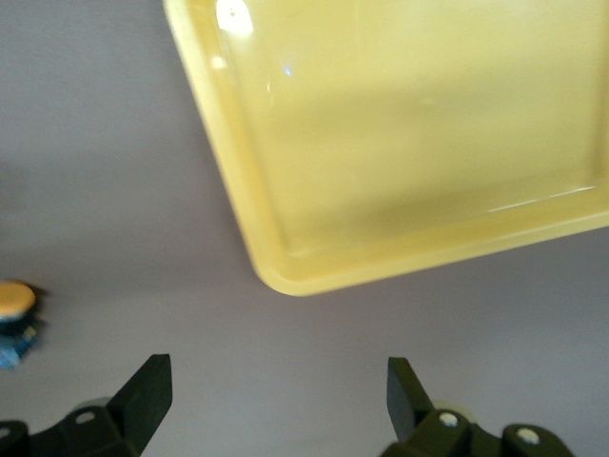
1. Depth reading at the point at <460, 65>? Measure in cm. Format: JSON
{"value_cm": 27.9}
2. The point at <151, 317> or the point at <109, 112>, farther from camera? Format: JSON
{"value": "point at <151, 317>"}
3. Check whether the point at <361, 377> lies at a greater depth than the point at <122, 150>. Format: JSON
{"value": true}
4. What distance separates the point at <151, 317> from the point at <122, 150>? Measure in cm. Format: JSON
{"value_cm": 16.6}
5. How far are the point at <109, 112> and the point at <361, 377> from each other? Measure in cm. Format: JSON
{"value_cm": 35.4}
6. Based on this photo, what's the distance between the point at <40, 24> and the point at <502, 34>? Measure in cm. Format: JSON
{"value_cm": 33.7}
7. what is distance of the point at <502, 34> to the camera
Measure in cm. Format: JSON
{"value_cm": 27.2}
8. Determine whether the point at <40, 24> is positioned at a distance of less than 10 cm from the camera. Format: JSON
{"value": false}
